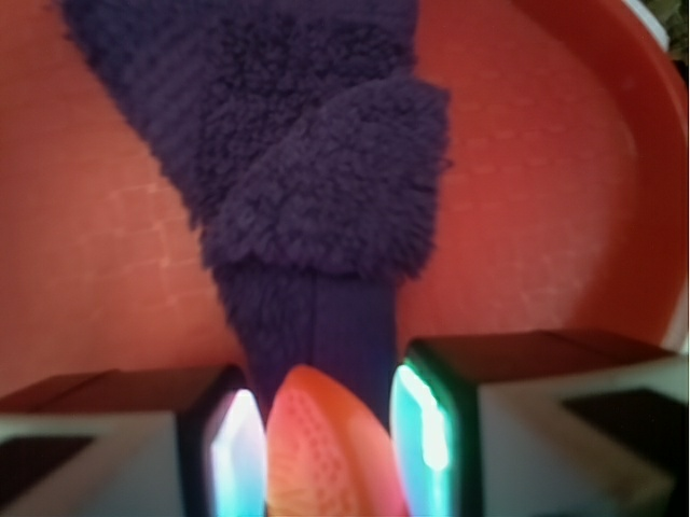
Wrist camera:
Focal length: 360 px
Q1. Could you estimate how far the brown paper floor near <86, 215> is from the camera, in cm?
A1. I'd need a view that shows the brown paper floor, and this one doesn't.

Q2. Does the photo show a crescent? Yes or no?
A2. no

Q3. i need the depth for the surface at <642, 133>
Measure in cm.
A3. I'd estimate 9 cm.

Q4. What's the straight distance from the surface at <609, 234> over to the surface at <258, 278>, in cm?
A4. I get 9 cm.

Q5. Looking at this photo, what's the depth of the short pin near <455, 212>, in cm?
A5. There isn't a short pin in this view.

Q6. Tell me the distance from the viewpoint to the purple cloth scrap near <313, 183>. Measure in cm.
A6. The purple cloth scrap near <313, 183> sits about 8 cm away.

